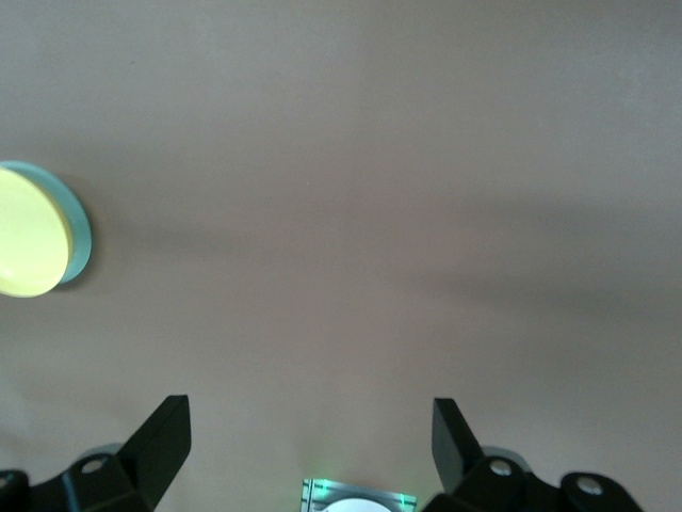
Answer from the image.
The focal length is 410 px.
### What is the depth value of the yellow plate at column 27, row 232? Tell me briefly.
The yellow plate at column 27, row 232 sits 0.568 m from the camera.

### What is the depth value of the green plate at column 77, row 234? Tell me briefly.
The green plate at column 77, row 234 sits 0.562 m from the camera.

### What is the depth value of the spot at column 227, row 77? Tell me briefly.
The spot at column 227, row 77 sits 0.487 m from the camera.

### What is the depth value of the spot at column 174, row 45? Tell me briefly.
The spot at column 174, row 45 sits 0.480 m from the camera.

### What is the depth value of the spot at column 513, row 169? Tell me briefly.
The spot at column 513, row 169 sits 0.488 m from the camera.

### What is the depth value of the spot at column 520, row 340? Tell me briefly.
The spot at column 520, row 340 sits 0.565 m from the camera.

